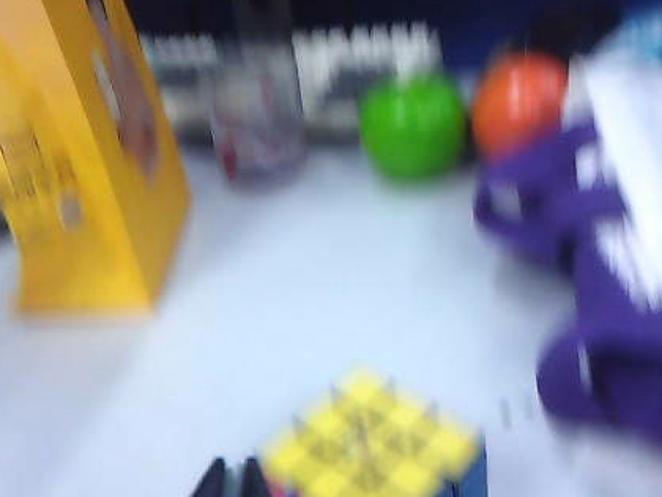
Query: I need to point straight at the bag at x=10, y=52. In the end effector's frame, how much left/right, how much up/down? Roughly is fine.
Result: 146 mm to the left, 50 mm down
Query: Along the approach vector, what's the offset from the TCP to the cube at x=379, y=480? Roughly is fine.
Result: Around 89 mm
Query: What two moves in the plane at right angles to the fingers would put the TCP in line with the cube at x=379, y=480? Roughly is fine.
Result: 33 mm to the right, 121 mm down
